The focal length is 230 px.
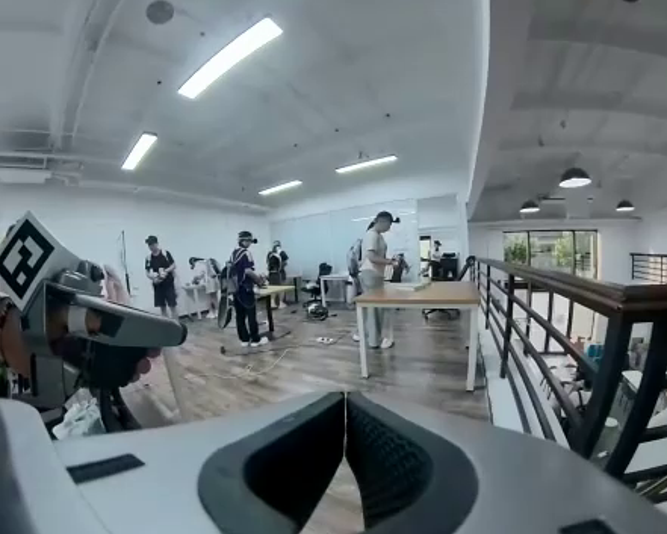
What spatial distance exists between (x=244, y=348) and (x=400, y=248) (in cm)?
366.3

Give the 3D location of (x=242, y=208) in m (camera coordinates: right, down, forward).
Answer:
(-2.505, -1.634, 6.069)

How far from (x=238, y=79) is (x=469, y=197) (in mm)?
4261

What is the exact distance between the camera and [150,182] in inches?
149.25

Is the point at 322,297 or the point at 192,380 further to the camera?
the point at 322,297

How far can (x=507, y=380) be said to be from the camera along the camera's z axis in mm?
1381

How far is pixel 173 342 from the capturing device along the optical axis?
0.187 metres

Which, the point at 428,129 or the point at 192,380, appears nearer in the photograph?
the point at 192,380

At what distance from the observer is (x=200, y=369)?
2274mm

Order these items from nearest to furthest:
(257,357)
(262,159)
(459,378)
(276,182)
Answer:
(459,378)
(257,357)
(262,159)
(276,182)

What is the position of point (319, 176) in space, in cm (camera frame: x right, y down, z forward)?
(-36.7, -234.8, 573.1)

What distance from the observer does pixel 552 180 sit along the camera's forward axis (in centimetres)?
425.4

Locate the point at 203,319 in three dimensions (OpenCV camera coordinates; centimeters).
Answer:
(-293.2, 115.6, 472.4)

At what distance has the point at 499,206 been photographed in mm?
5082

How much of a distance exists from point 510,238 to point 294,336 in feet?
19.568

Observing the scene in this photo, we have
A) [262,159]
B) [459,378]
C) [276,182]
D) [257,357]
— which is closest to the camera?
[459,378]

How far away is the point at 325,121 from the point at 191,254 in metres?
3.992

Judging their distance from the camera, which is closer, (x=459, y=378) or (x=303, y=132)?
(x=459, y=378)

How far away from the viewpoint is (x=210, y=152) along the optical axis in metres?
4.484

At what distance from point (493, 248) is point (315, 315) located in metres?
4.998

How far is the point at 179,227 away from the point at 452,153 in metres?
6.126

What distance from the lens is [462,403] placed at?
1368 millimetres

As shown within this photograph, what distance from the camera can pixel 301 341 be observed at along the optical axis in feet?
10.181
